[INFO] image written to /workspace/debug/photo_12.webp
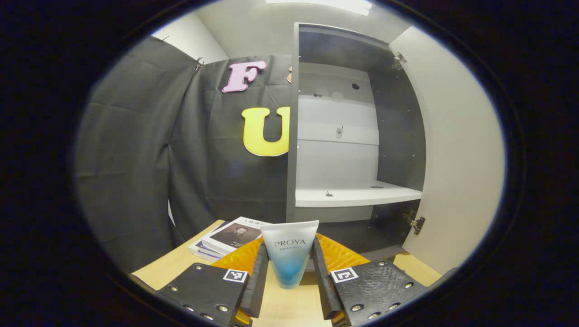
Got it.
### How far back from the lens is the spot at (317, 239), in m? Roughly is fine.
~0.12 meters.

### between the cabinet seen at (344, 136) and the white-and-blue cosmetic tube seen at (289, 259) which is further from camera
The cabinet.

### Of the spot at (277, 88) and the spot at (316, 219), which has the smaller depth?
The spot at (316, 219).

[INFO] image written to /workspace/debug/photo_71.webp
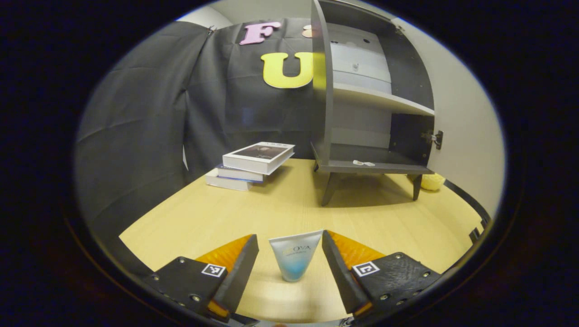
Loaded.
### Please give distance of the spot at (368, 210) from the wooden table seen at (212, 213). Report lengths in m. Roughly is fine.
~0.43 meters.

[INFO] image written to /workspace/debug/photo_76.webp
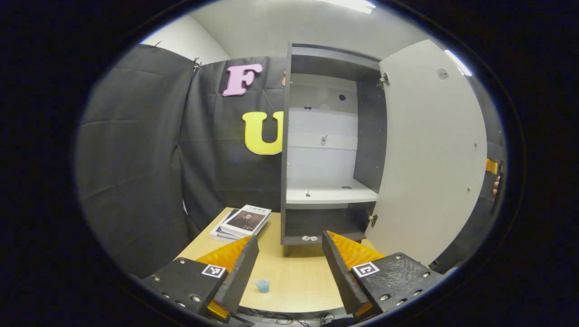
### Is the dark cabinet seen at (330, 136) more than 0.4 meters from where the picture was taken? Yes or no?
Yes.

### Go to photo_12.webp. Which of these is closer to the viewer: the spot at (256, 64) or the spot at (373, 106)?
The spot at (373, 106).

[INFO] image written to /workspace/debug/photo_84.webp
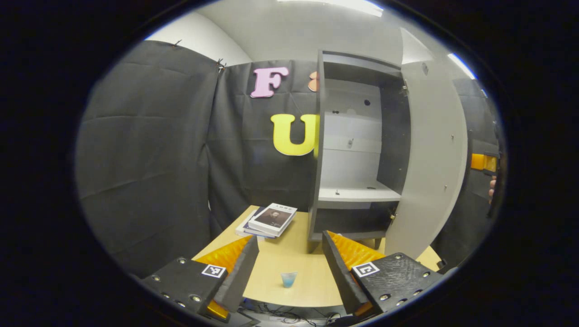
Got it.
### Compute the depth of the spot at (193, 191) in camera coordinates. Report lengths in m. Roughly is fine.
~0.86 meters.

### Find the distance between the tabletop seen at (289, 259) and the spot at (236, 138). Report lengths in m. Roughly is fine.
~0.94 meters.

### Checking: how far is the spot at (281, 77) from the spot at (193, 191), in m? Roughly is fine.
~1.18 meters.

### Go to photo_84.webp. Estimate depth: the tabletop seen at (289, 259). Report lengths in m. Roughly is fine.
~0.53 meters.

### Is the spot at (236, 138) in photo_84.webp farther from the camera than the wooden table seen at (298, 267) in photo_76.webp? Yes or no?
Yes.

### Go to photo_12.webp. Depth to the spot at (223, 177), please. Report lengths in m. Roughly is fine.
~0.75 meters.

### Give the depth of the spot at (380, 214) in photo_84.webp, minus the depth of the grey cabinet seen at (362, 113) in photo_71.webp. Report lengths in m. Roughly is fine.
0.09 meters.

